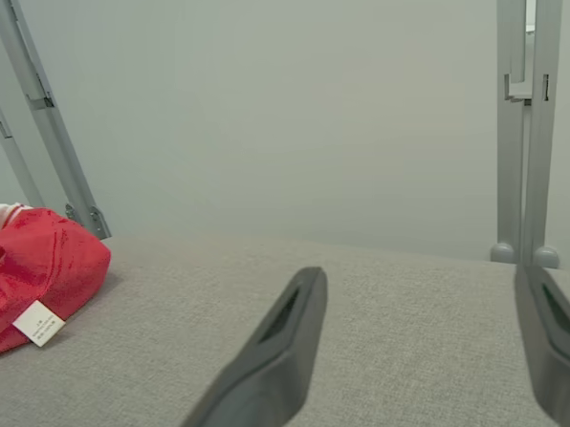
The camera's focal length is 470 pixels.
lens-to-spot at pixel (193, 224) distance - 1110 mm.
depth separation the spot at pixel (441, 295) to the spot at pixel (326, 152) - 442 mm.
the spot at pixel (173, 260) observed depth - 566 mm.
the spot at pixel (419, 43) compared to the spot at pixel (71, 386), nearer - The spot at pixel (71, 386).
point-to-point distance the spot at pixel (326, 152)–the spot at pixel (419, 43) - 246 mm.
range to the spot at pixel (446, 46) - 642 mm.
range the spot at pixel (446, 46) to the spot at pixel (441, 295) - 409 mm.
